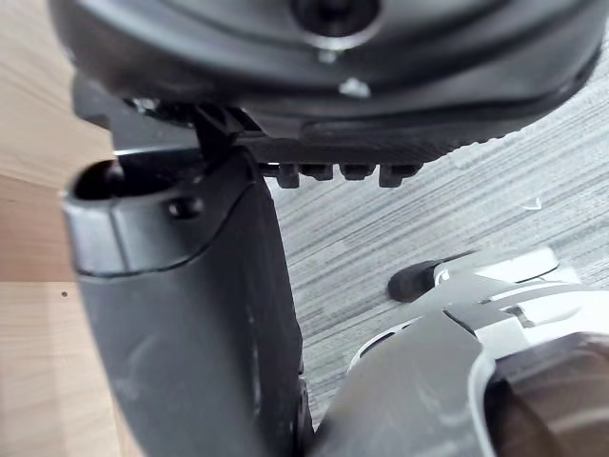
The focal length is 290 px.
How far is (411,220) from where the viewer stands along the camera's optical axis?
0.575 metres

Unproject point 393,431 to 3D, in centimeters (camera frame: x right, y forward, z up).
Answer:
(1.8, 6.1, -4.2)

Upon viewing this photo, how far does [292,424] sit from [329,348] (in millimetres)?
575

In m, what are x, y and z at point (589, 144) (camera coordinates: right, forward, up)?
(0.467, 0.472, 0.148)

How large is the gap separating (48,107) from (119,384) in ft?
1.483

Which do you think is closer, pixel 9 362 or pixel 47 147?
pixel 9 362

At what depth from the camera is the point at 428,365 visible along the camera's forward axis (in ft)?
0.229

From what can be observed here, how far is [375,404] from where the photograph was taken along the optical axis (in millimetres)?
70

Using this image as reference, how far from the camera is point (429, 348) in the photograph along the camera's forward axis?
0.245ft

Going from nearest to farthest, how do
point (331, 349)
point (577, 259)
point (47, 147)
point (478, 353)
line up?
point (478, 353), point (47, 147), point (577, 259), point (331, 349)

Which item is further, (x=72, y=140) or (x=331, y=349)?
(x=331, y=349)

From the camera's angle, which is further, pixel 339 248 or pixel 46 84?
pixel 339 248

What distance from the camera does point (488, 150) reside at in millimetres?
536

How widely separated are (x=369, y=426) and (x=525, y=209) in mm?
568

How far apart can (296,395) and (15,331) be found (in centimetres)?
42.7

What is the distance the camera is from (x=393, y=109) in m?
0.052

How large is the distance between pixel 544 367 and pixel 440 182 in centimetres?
55.6

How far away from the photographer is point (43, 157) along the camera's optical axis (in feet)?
1.279

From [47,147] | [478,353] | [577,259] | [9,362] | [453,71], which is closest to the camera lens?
[453,71]

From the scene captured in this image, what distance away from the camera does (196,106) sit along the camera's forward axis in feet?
0.175

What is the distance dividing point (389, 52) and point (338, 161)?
0.142 feet

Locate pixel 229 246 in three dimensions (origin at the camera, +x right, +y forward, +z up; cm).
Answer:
(-1.5, 5.3, -0.3)

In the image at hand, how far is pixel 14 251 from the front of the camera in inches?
13.87
